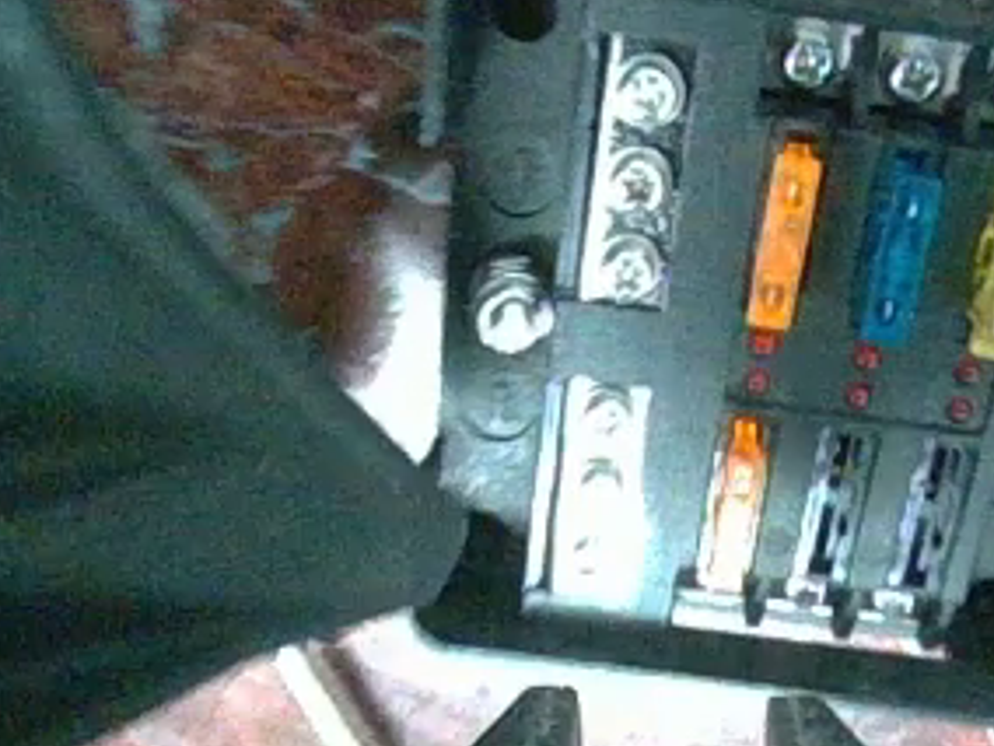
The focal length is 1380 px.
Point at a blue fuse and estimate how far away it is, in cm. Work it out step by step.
Location: (908, 187)
Opposite edges: (875, 340), (917, 152)
Apparent span = √((917 − 875)² + (340 − 152)²) = 193 px
Real span ≈ 2.1 cm
Depth = focal length × real span ÷ apparent span = 1380 × 2.1 ÷ 193 = 15.0 cm
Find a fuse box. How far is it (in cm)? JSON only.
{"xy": [799, 246], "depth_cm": 14.9}
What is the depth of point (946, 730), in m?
0.219
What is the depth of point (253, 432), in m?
0.128
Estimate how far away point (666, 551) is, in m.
0.175
